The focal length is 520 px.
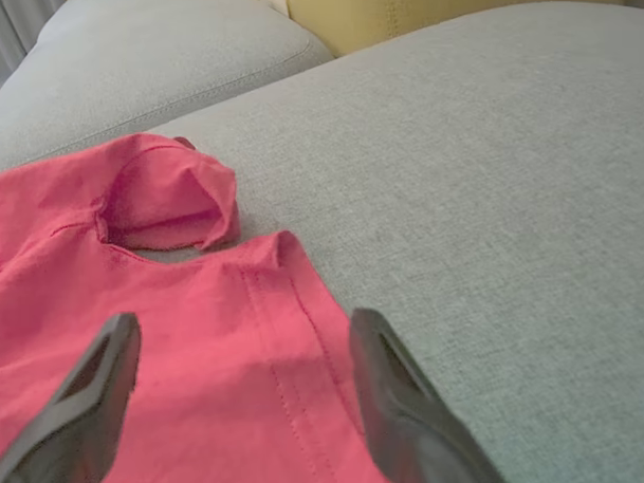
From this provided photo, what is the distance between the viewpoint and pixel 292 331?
17.8 centimetres

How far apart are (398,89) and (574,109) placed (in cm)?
10.7

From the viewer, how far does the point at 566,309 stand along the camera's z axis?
0.607ft

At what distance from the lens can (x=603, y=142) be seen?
0.839ft

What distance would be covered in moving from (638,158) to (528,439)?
0.146m

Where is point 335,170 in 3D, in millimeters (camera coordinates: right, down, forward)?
(6, -36, 278)

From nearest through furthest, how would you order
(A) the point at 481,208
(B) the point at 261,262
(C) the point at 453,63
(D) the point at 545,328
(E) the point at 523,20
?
(D) the point at 545,328, (B) the point at 261,262, (A) the point at 481,208, (C) the point at 453,63, (E) the point at 523,20

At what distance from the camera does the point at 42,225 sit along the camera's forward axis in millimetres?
222

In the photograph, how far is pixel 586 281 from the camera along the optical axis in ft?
0.631

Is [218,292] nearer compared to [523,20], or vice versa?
[218,292]

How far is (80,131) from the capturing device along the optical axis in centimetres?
60.7

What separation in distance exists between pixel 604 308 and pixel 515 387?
4.3 cm

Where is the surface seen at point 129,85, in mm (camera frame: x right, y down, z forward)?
(-245, -200, 653)

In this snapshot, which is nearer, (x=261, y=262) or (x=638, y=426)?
(x=638, y=426)

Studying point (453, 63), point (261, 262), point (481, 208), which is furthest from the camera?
point (453, 63)

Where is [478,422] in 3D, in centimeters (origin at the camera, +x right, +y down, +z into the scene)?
(4.6, 5.4, 15.9)

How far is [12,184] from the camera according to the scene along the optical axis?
226 millimetres

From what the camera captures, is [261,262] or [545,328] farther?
[261,262]

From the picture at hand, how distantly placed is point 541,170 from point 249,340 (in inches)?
5.97

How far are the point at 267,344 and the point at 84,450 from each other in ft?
0.333

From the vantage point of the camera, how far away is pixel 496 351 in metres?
0.176

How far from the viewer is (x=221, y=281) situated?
0.672 feet

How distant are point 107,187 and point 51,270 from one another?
0.148ft
